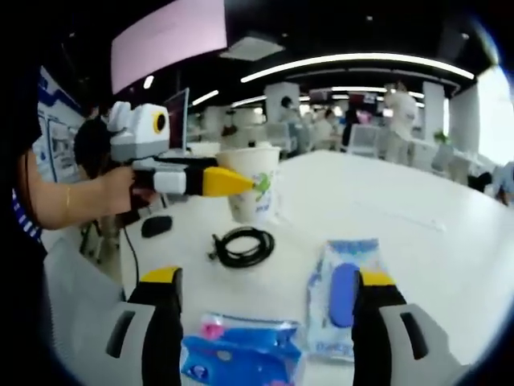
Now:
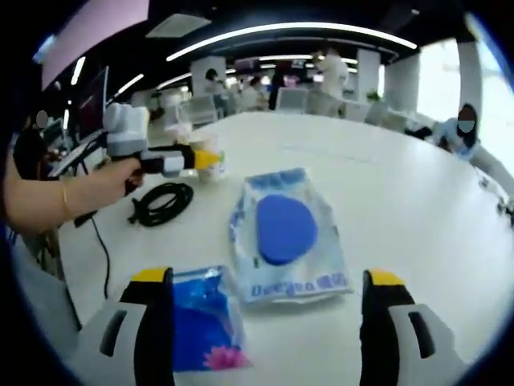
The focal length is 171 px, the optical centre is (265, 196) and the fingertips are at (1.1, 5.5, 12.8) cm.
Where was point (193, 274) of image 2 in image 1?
[269, 323]
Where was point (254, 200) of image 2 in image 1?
[331, 265]
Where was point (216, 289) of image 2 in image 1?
[287, 340]
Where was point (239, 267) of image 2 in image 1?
[310, 324]
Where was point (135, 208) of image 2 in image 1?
[215, 245]
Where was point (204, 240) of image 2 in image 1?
[283, 295]
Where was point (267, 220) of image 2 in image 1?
[339, 286]
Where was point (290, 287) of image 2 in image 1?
[347, 349]
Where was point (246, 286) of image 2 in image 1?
[313, 342]
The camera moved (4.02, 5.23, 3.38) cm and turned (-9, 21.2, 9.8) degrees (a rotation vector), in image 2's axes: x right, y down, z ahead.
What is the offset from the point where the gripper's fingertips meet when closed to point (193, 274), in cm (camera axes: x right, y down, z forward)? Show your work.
Match in image 1: (269, 323)
Lens distortion: too large to triangulate
Estimated depth ≈ 15.7 cm
Right of the camera ≈ -7.6 cm
Down from the camera ≈ 8.4 cm
From the fingertips = (right, down, depth) − fingertips = (-7.6, 8.4, 15.7) − (1.1, 5.5, 12.8) = (-8.7, 2.9, 2.9) cm
Between the fingers? no
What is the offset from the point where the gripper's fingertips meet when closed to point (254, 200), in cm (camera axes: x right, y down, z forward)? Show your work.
Match in image 1: (331, 265)
Lens distortion: too large to triangulate
Estimated depth ≈ 25.4 cm
Right of the camera = (x − centre x) × depth ÷ focal length = (254 − 265) × 25.4 ÷ 171 = -1.6 cm
Down from the camera = (y − centre y) × depth ÷ focal length = (200 − 196) × 25.4 ÷ 171 = 0.6 cm
From the fingertips = (right, down, depth) − fingertips = (-1.6, 0.6, 25.4) − (1.1, 5.5, 12.8) = (-2.7, -4.9, 12.6) cm
Between the fingers? no
